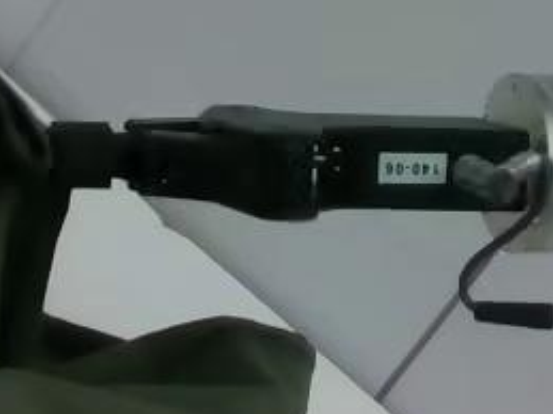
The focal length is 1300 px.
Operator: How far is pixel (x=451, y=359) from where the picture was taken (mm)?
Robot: 880
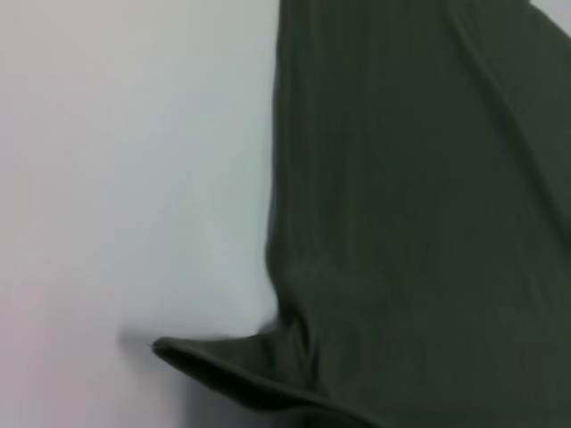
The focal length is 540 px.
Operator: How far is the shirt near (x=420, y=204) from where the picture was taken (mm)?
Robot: 417
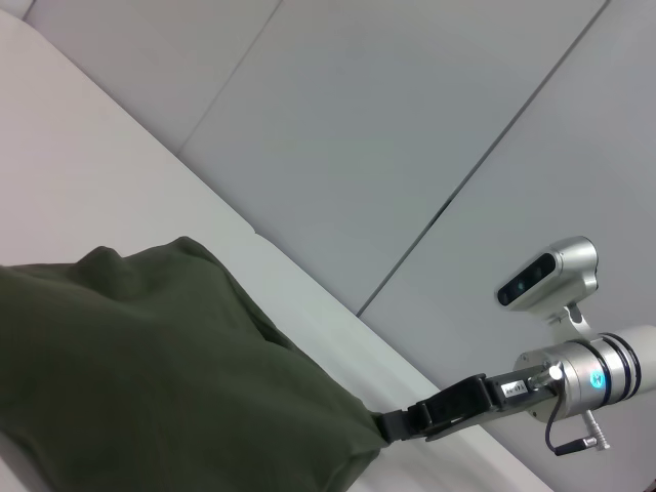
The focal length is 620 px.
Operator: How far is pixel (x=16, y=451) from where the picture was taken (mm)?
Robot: 295
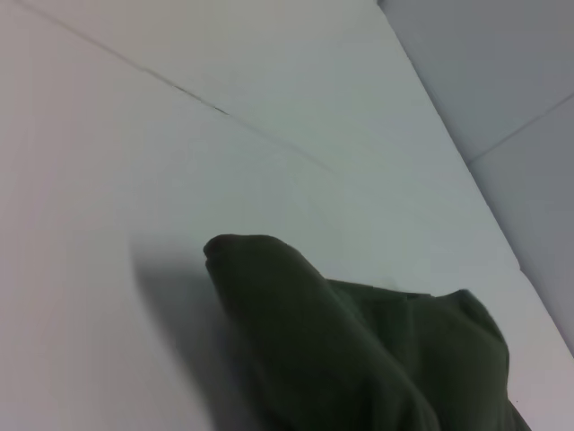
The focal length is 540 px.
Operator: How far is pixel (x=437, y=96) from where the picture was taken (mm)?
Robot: 946
